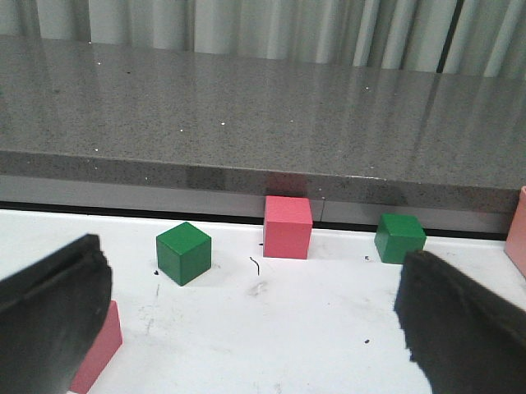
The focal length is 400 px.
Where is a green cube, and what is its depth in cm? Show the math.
Location: (183, 246)
Opposite edges: (159, 267), (209, 236)
Apparent size = sqrt((209 - 159)**2 + (267 - 236)**2) = 59 px
Real size ~ 7.2 cm
Depth = focal length * real size / apparent size = 400 * 7.2 / 59 = 48.8 cm
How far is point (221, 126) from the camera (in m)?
0.662
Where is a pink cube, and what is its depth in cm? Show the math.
Location: (288, 229)
Opposite edges: (286, 257), (289, 197)
Apparent size = sqrt((289 - 286)**2 + (257 - 197)**2) = 60 px
Real size ~ 8.0 cm
Depth = focal length * real size / apparent size = 400 * 8.0 / 60 = 53.3 cm
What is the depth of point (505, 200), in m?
0.569
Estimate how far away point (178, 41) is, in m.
1.110
